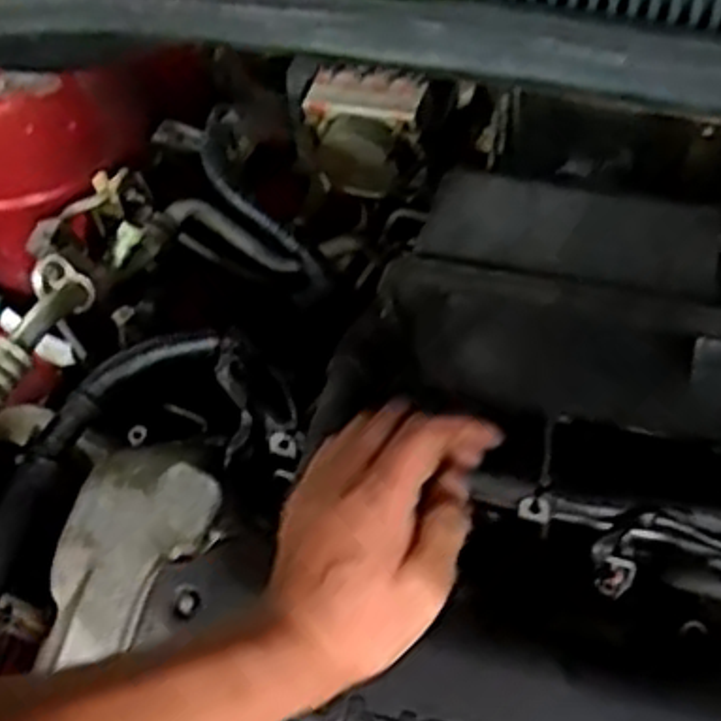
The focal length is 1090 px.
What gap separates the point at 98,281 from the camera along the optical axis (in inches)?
27.85

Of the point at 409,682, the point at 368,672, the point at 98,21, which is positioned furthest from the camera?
the point at 98,21

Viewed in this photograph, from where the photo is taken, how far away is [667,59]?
0.500 metres

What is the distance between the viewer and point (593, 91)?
52.4 centimetres

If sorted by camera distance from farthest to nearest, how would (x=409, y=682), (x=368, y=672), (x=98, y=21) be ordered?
(x=98, y=21), (x=409, y=682), (x=368, y=672)

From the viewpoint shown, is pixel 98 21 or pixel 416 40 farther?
pixel 98 21

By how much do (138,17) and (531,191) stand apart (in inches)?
9.14

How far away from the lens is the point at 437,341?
0.653m

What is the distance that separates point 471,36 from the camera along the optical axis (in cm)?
53.6

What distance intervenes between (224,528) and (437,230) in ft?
0.648

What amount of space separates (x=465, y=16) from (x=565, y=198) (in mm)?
106

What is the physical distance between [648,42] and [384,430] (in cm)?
21.6

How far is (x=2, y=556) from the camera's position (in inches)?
24.76

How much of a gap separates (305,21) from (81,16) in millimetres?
139

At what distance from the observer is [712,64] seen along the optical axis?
0.494 metres

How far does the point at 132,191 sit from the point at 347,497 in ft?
1.189

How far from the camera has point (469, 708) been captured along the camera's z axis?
1.707ft

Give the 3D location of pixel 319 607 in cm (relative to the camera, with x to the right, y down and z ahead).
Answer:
(-1.8, 10.6, 46.5)

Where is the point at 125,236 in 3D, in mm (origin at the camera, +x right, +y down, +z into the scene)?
(-151, -80, 713)

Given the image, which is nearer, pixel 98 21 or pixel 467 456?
pixel 467 456

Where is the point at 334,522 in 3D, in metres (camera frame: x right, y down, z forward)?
(-0.011, 0.071, 0.474)

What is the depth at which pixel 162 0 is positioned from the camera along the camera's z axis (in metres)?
0.590

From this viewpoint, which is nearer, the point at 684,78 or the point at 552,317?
the point at 684,78
